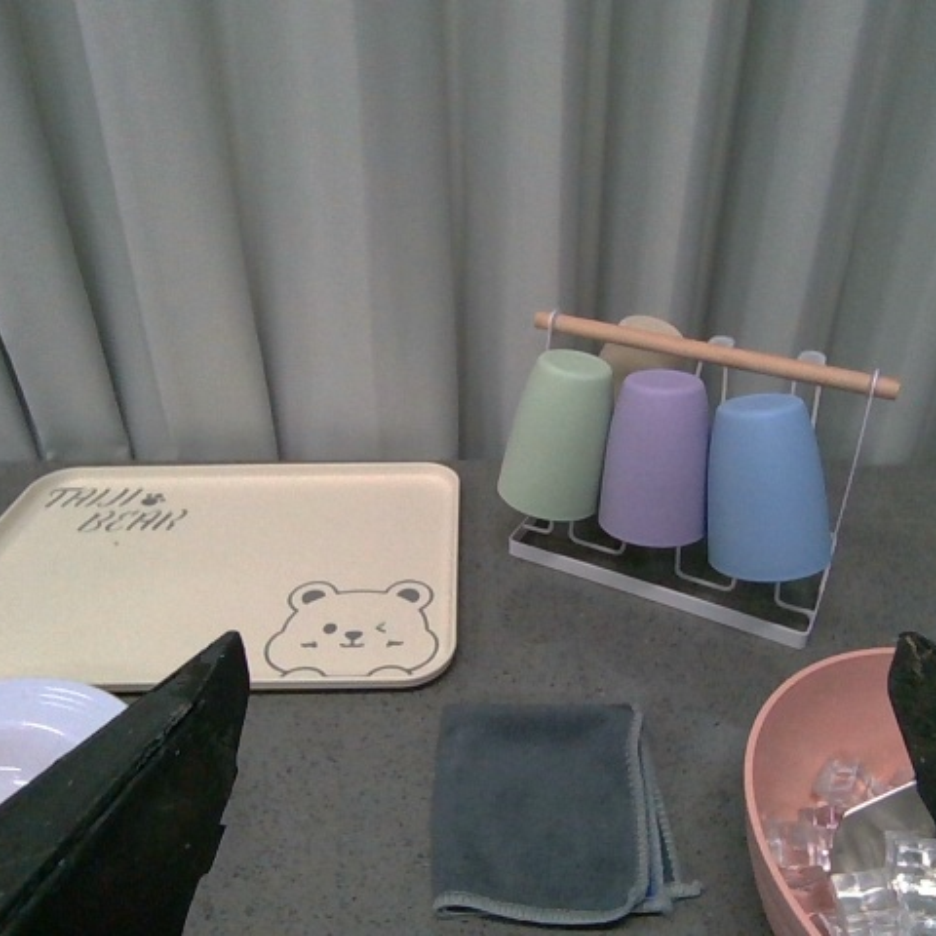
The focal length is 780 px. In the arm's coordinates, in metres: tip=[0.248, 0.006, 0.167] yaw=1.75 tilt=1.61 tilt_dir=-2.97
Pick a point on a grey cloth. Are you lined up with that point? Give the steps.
Grey cloth: pixel (552, 833)
Going straight down, the gripper lands: below the image
Error right in the image ≈ 0.020 m
Error up in the image ≈ 0.191 m
Image right, in the arm's axes = (cos(yaw), sin(yaw)) = (cos(1.75), sin(1.75)) = (-0.178, 0.984)
Image up, in the arm's axes = (-sin(yaw), cos(yaw)) = (-0.984, -0.178)
Move = error right · image right + error up · image up = 0.020 · (-0.178, 0.984) + 0.191 · (-0.984, -0.178) = (-0.192, -0.014) m
New position = tip + move = (0.248, 0.006) + (-0.192, -0.014) = (0.056, -0.008) m
Distance to move = √((-0.192)² + (-0.014)²) = 0.193 m
Lined up (within 0.02 m)? 0.193 ≥ 0.02, so no
